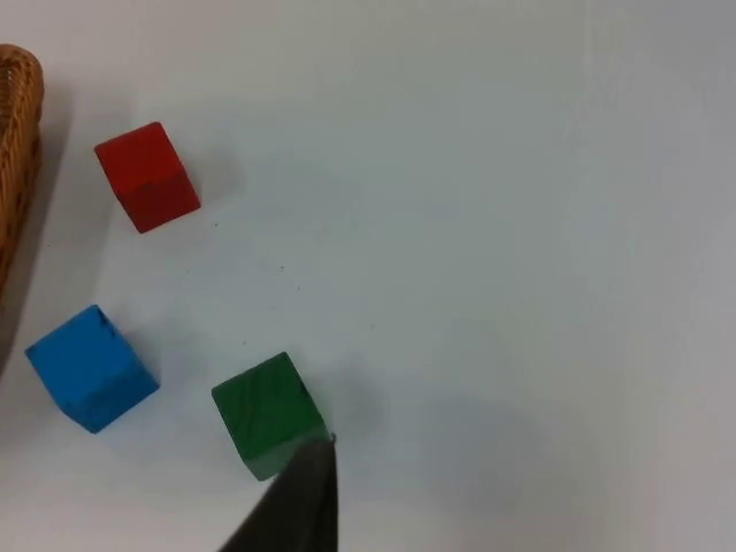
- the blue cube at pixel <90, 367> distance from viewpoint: 407 mm
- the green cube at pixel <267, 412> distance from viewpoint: 387 mm
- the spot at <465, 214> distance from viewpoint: 501 mm
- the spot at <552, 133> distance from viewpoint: 531 mm
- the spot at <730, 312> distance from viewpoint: 454 mm
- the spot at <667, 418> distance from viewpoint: 424 mm
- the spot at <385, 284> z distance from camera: 477 mm
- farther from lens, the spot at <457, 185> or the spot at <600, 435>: the spot at <457, 185>
